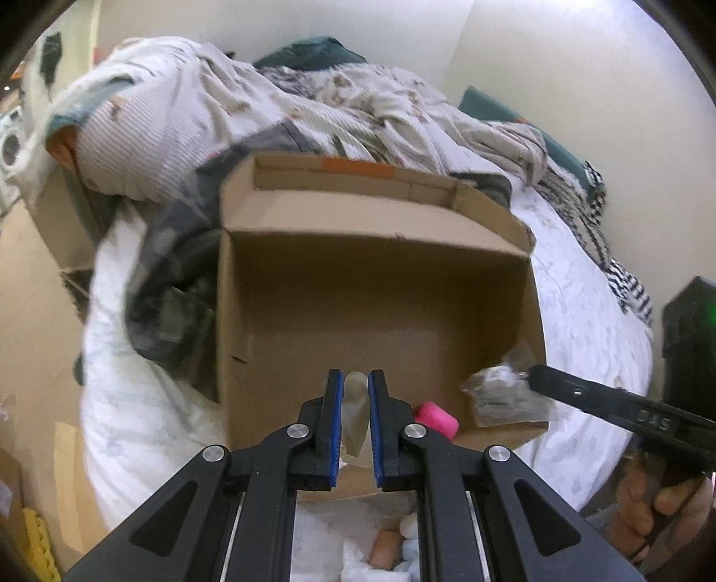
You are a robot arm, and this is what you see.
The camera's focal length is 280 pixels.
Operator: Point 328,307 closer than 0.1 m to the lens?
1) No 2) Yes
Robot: 1
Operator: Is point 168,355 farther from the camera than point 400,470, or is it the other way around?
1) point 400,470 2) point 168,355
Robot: 2
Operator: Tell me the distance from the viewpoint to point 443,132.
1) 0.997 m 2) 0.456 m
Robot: 2
